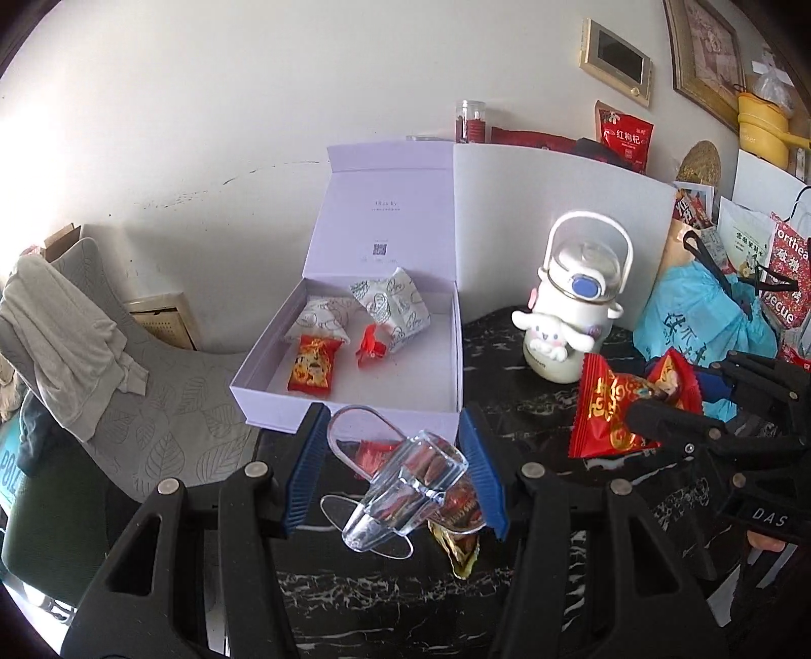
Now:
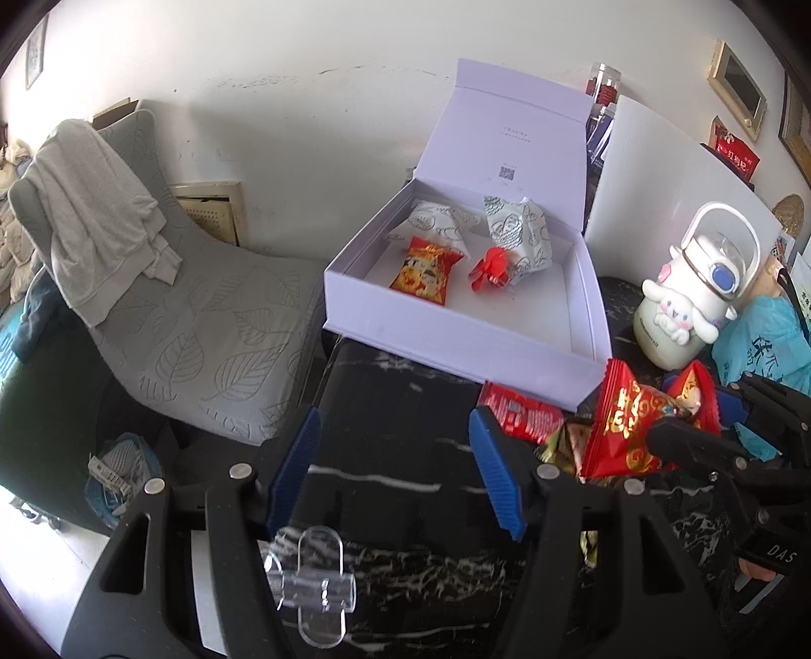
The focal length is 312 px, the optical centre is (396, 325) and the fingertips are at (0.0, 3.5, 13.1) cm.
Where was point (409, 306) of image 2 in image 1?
[294, 402]
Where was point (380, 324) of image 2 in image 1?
[279, 417]
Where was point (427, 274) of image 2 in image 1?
[312, 366]
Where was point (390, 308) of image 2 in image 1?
[282, 406]
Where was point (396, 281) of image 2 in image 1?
[292, 376]
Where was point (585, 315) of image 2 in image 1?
[454, 366]
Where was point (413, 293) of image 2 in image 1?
[304, 384]
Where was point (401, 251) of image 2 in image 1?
[296, 348]
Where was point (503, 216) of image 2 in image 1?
[370, 296]
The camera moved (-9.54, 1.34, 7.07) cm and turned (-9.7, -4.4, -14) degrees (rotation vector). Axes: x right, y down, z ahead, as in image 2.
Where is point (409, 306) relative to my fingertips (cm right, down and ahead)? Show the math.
Same point in image 1: (294, 402)
Lens distortion: too large to triangulate
Estimated depth ≈ 20.8 cm
Right of the camera = (x - centre x) × depth / focal length = (409 - 396) × 20.8 / 312 = 0.9 cm
Down from the camera = (y - centre y) × depth / focal length = (306 - 325) × 20.8 / 312 = -1.3 cm
From the fingertips = (right, down, depth) - fingertips = (0.9, -1.3, 20.8) - (0.0, 3.5, 13.1) = (0.9, -4.8, 7.7) cm
Between the fingers? no
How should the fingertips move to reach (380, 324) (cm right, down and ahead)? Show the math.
Same point in image 1: (279, 417)
Lens distortion: too large to triangulate
Estimated depth ≈ 23.0 cm
Right of the camera = (x - centre x) × depth / focal length = (380 - 396) × 23.0 / 312 = -1.2 cm
Down from the camera = (y - centre y) × depth / focal length = (324 - 325) × 23.0 / 312 = -0.1 cm
From the fingertips = (right, down, depth) - fingertips = (-1.2, -0.1, 23.0) - (0.0, 3.5, 13.1) = (-1.2, -3.6, 9.9) cm
Between the fingers? no
